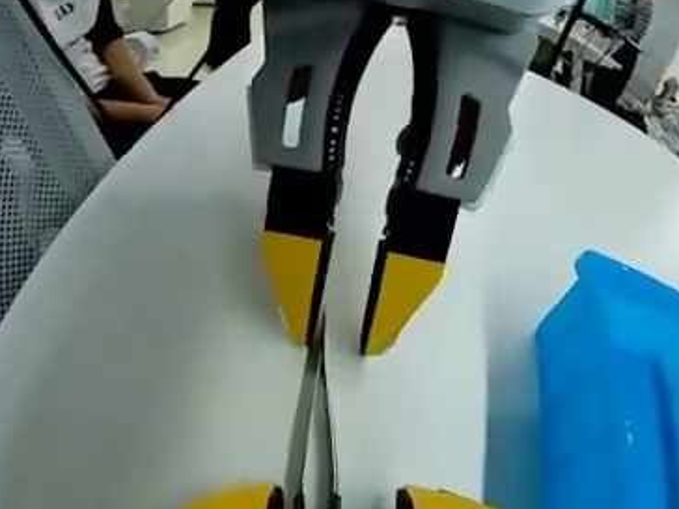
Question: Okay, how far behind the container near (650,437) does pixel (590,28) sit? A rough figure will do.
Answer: Pixel (590,28) sits 1309 millimetres further back.

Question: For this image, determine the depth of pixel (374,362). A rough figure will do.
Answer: Approximately 156 millimetres.

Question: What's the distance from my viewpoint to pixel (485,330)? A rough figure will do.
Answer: Roughly 177 millimetres.

